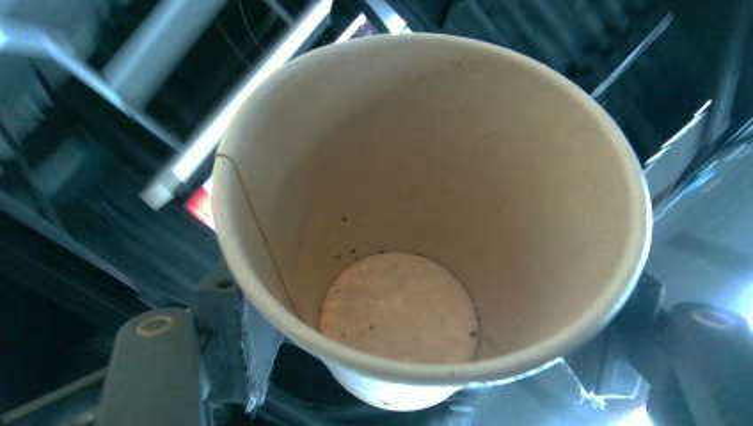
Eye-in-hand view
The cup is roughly 0.069 metres across.
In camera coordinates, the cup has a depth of 0.136 metres.
